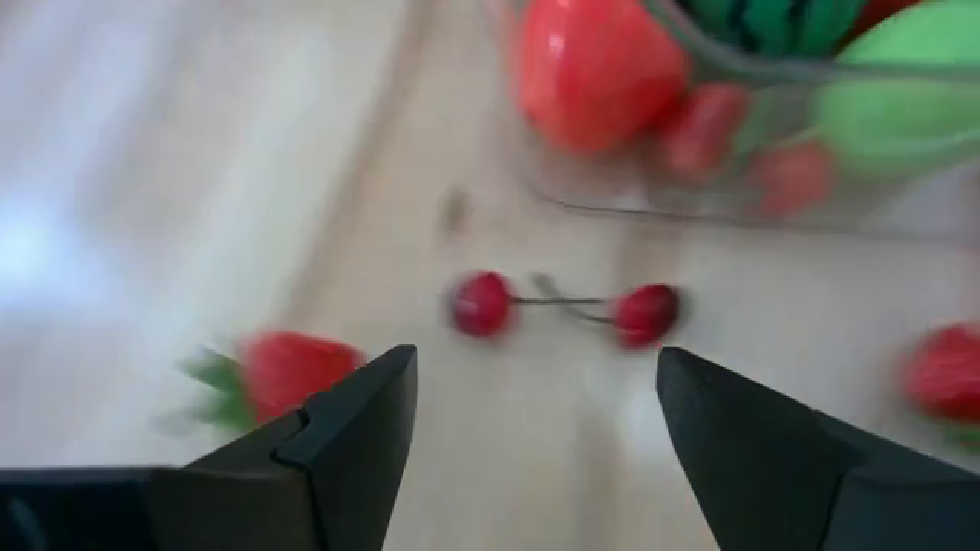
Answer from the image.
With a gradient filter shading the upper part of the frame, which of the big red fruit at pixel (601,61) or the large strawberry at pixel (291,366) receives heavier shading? the big red fruit
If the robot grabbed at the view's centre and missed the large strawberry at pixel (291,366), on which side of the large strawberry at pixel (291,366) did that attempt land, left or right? right
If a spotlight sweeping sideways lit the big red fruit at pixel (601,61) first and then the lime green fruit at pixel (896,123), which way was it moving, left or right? right
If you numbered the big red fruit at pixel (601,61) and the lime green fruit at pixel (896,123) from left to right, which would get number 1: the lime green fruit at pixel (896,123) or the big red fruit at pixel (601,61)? the big red fruit
